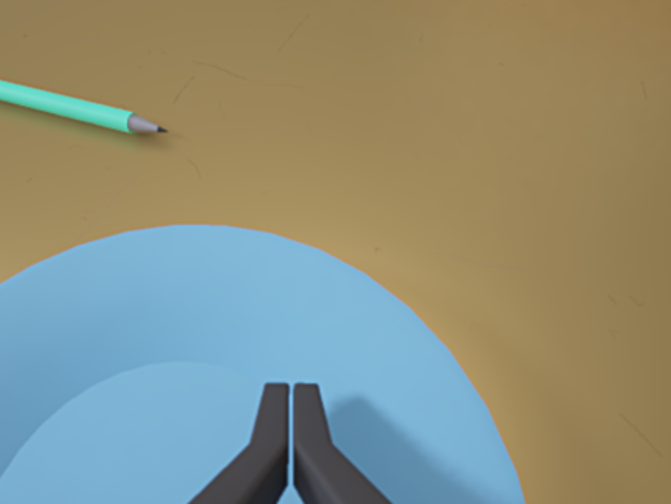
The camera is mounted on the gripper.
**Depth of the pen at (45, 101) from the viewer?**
about 7.6 inches

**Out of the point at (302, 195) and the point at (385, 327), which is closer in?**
the point at (385, 327)

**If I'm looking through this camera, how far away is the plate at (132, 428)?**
about 5.0 inches

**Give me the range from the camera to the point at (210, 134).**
about 7.4 inches

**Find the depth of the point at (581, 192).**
about 6.5 inches

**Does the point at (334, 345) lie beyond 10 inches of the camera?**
no

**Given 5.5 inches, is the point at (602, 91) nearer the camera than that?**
no

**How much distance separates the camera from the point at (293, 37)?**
about 8.5 inches

